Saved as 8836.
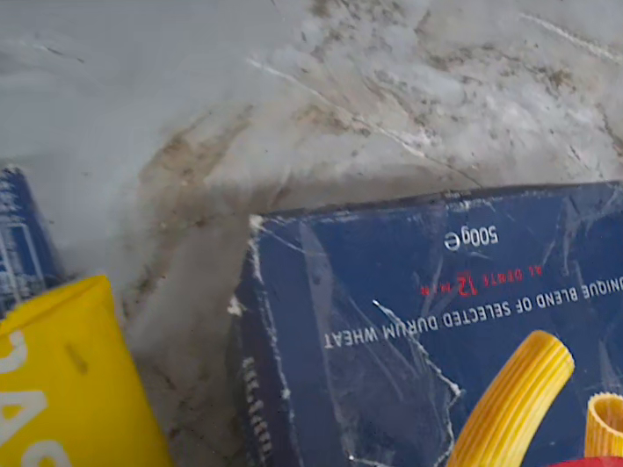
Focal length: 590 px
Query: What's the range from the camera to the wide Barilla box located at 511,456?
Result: I'd estimate 158 mm.
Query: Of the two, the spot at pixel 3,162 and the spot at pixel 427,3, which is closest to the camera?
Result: That would be the spot at pixel 3,162.
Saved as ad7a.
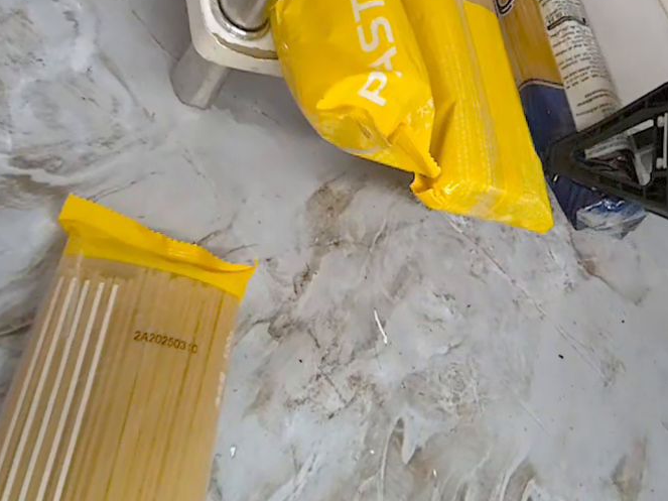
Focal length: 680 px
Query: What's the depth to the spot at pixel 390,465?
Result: The camera is 354 mm from the spot at pixel 390,465.
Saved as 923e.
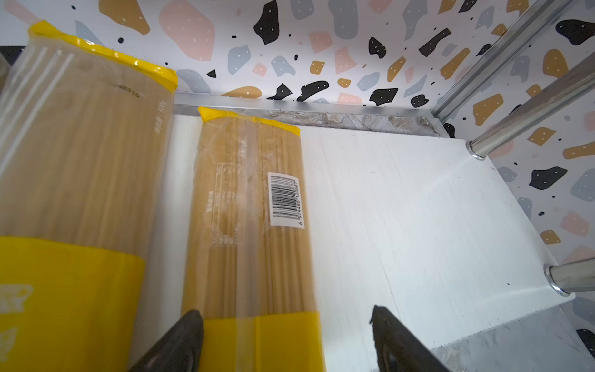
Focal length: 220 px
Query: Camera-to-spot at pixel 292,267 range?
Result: The camera is 130 mm from the spot at pixel 292,267.
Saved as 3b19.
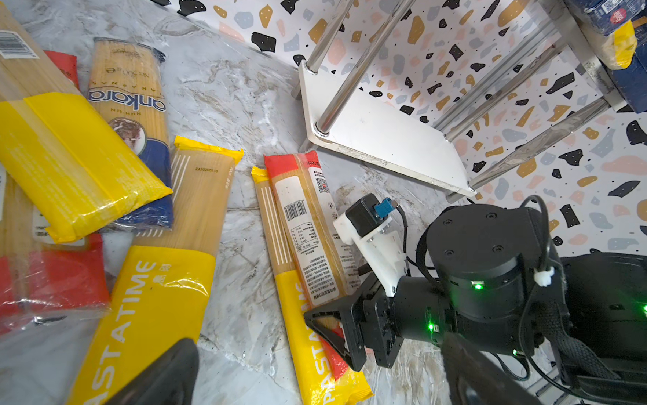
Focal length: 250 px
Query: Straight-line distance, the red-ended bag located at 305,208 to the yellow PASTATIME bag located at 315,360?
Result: It's about 166 mm.
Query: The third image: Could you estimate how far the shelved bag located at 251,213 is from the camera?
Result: It's about 137 mm away.
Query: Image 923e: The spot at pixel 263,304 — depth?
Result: 115 mm, roughly.
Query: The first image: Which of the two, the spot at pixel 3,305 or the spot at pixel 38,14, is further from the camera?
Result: The spot at pixel 38,14 is further away.
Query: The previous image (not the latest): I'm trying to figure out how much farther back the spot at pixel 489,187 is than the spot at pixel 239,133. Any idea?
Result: 108 mm, approximately.
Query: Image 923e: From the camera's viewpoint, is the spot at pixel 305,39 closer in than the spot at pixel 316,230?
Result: no
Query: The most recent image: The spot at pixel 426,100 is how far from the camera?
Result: 835 mm or so.
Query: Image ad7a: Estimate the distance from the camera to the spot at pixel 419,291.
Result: Roughly 411 mm from the viewpoint.
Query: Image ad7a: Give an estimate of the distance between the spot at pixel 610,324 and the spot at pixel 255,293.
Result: I'd say 288 mm.
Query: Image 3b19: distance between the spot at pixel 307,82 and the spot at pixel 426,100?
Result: Approximately 532 mm.
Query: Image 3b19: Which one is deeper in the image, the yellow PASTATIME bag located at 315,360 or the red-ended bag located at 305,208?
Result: The red-ended bag is deeper.
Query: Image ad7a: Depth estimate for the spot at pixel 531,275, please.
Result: Close to 472 mm.
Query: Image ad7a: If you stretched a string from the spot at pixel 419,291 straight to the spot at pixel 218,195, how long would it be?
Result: It's about 133 mm.
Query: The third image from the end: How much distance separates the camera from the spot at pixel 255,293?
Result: 350 mm, roughly.
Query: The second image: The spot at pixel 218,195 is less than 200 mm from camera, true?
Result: no
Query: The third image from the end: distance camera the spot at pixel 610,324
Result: Maybe 500 mm.
